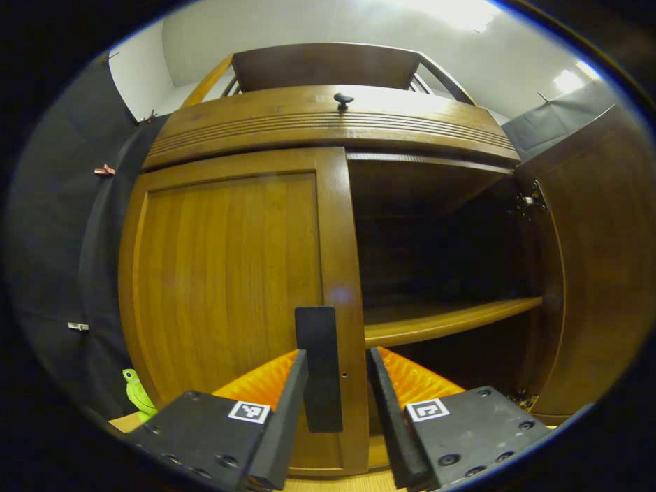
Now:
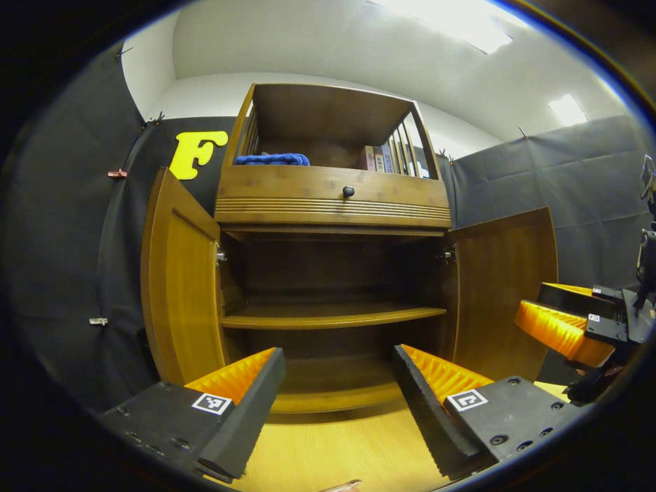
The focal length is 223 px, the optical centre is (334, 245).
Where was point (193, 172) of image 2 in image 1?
hidden
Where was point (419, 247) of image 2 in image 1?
[474, 210]
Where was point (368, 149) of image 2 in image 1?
hidden
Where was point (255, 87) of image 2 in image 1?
[233, 56]
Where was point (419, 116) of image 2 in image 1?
[433, 65]
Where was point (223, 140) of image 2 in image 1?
hidden
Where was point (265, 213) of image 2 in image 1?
[208, 143]
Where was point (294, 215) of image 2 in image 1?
[251, 138]
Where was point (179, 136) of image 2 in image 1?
hidden
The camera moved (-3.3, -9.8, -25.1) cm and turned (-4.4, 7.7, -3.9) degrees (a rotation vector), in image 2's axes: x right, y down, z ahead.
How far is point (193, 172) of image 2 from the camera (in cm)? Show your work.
Same point in image 1: hidden, so can't triangulate
Estimated depth ≈ 77.9 cm
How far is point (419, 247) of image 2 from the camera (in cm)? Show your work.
Same point in image 1: (474, 210)
Lens distortion: too large to triangulate
Estimated depth ≈ 64.9 cm
